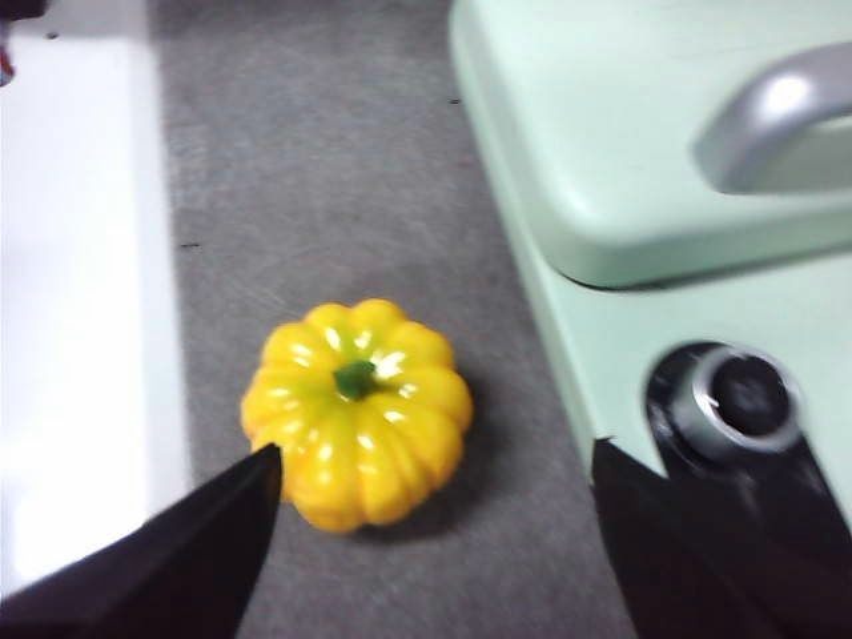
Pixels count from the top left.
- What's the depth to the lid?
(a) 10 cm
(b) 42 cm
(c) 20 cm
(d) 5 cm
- c
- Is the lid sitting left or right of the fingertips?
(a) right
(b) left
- a
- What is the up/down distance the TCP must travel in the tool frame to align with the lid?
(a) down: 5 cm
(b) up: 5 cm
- b
